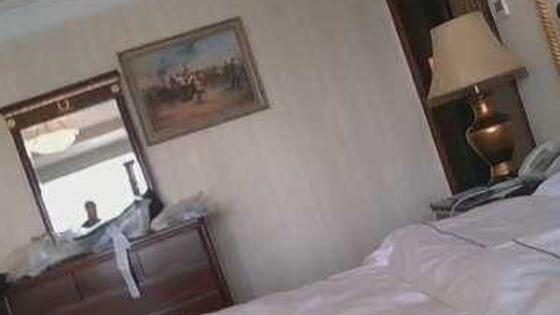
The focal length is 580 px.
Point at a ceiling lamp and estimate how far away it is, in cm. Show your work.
Location: (52, 138)
Opposite edges: (28, 138), (76, 138)
Size in pixels = 76 - 28 = 48 px
Physical size ≈ 28.1 cm
Distance = focal length * physical size / size in pixels = 580 * 28.1 / 48 = 339.5 cm
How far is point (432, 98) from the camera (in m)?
2.59
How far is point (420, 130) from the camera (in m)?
3.84
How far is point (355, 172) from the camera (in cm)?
379.1
